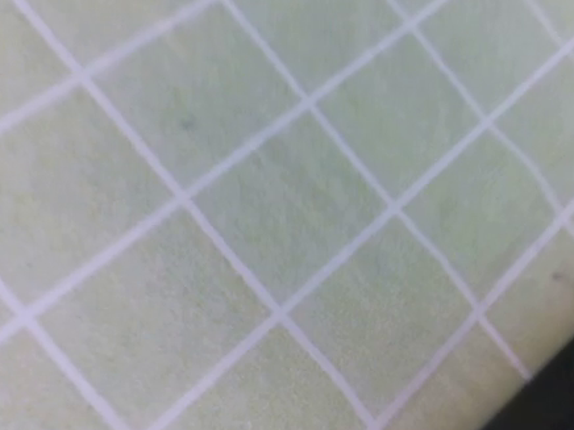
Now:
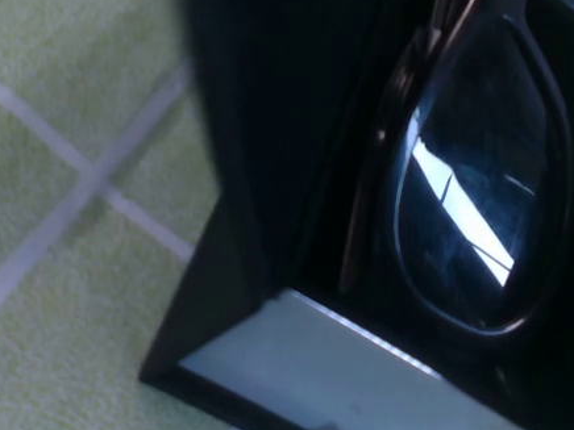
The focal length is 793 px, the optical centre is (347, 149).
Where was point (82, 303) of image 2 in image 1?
out of view
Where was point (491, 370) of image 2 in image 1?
out of view
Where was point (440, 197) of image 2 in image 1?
out of view
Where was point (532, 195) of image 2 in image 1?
out of view
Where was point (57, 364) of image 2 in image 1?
out of view
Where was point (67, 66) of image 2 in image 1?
[374, 355]
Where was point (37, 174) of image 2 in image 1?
[348, 426]
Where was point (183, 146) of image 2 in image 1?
[430, 413]
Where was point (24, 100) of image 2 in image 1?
[348, 378]
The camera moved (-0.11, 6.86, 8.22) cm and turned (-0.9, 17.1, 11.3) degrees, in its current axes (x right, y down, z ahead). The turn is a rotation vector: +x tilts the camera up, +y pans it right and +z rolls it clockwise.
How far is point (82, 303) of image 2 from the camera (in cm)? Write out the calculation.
In image 1: out of view, so can't triangulate
Estimated depth ~ 11.3 cm
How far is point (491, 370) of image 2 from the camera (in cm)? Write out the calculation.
In image 1: out of view, so can't triangulate
Estimated depth ~ 15.3 cm
